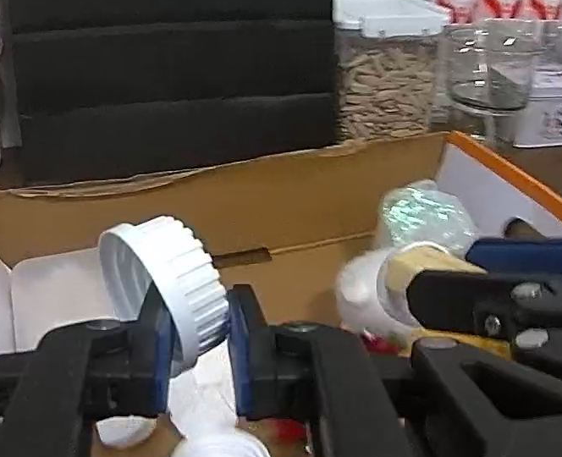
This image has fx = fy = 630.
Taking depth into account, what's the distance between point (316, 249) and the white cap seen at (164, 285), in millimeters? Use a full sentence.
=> Measured point to point, point (316, 249) and the white cap seen at (164, 285) are 291 mm apart.
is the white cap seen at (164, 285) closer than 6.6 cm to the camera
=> No.
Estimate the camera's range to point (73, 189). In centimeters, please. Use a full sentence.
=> The camera sees point (73, 189) at a depth of 34.9 cm.
